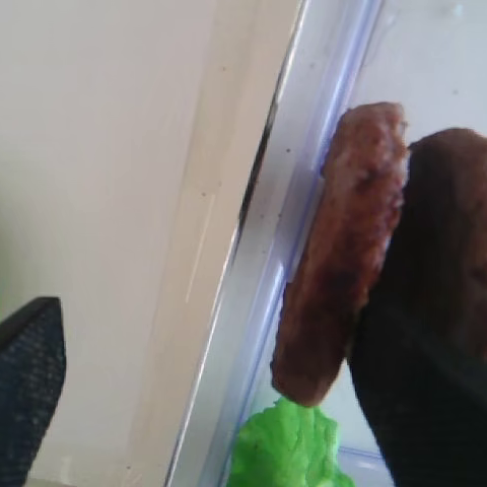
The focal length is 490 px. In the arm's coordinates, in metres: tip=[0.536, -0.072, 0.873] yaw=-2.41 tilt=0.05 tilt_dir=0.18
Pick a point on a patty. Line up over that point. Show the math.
Patty: at (359, 212)
Where the gripper would land: (216, 217)
Error right in the picture ≈ 0.033 m
Error up in the picture ≈ 0.031 m
Picture right, in the arm's axes = (cos(yaw), sin(yaw)) = (cos(-2.41), sin(-2.41)) = (-0.744, -0.668)
Picture up, in the arm's axes = (-sin(yaw), cos(yaw)) = (0.668, -0.744)
Move = error right × picture right + error up × picture up = 0.033 × (-0.744, -0.668) + 0.031 × (0.668, -0.744) = (-0.004, -0.045) m
Target = tip + move = (0.536, -0.072) + (-0.004, -0.045) = (0.532, -0.117) m
Length of the move = √((-0.004)² + (-0.045)²) = 0.045 m
Lined up before the move (within 0.02 m)? 0.045 ≥ 0.02, so no
